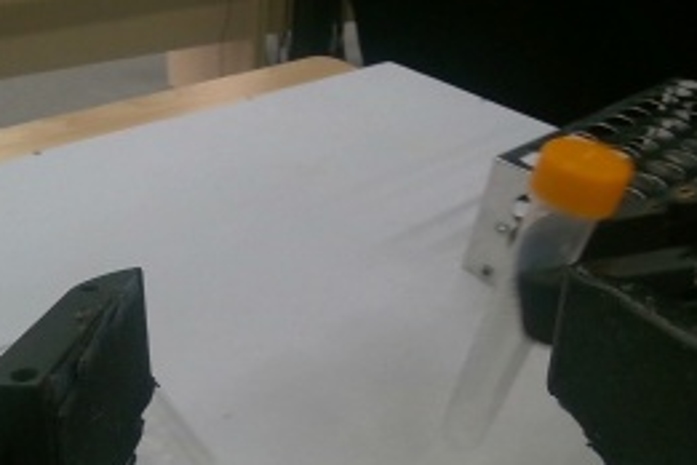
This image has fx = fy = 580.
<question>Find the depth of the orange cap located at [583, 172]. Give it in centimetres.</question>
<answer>Close to 13.0 cm.</answer>
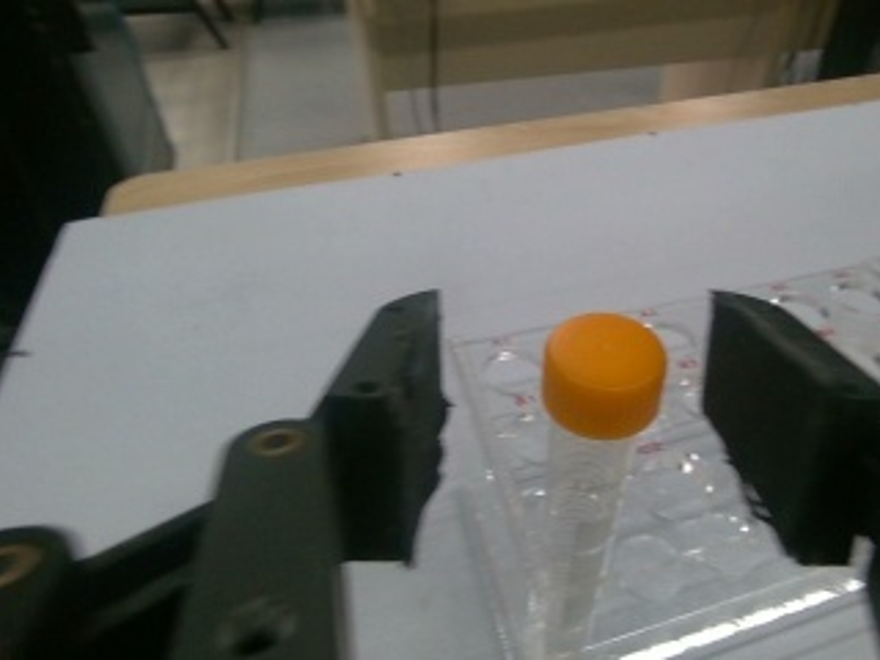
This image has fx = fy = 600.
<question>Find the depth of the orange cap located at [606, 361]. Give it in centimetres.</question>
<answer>Close to 9.9 cm.</answer>
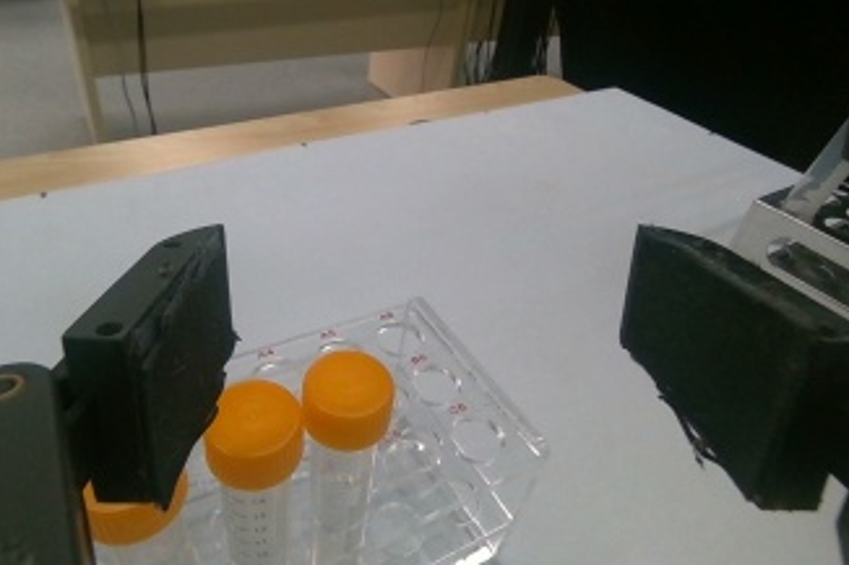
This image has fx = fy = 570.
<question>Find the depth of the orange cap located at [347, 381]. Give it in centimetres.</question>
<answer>Close to 12.8 cm.</answer>
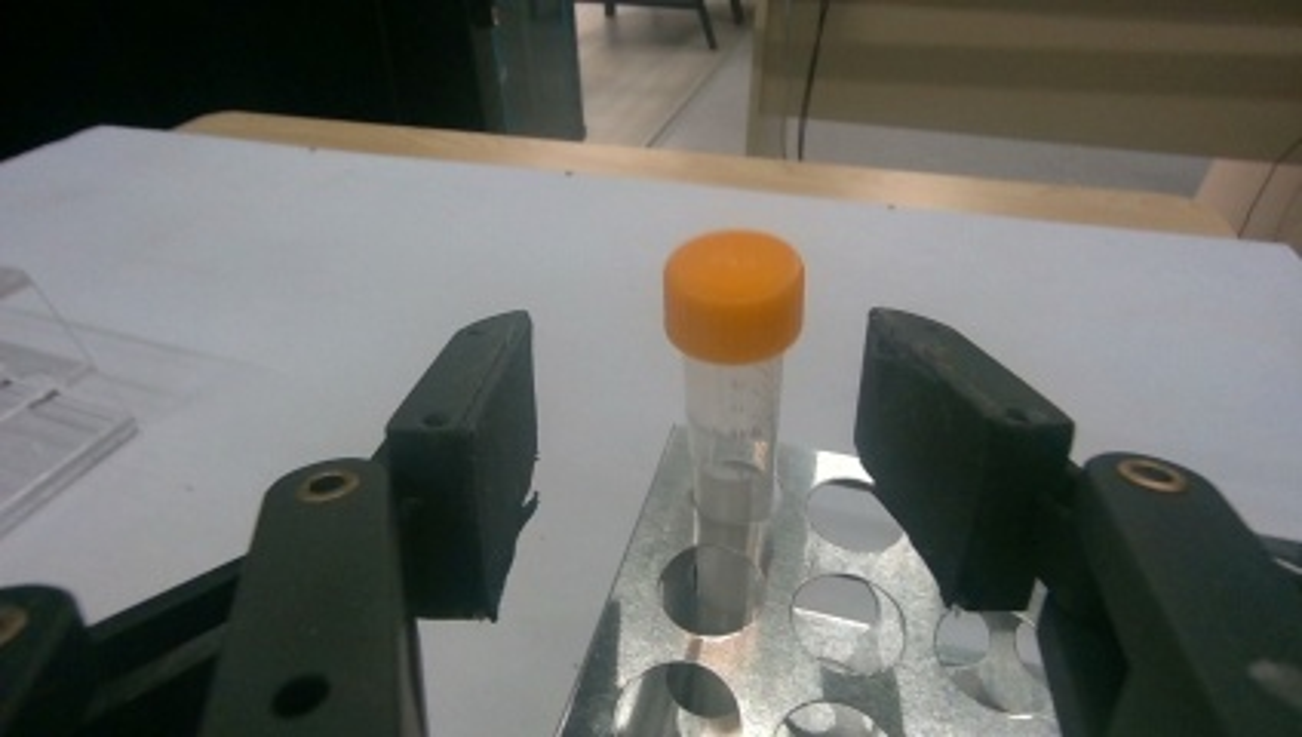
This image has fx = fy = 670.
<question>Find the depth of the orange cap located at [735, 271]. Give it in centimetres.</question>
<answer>Close to 9.7 cm.</answer>
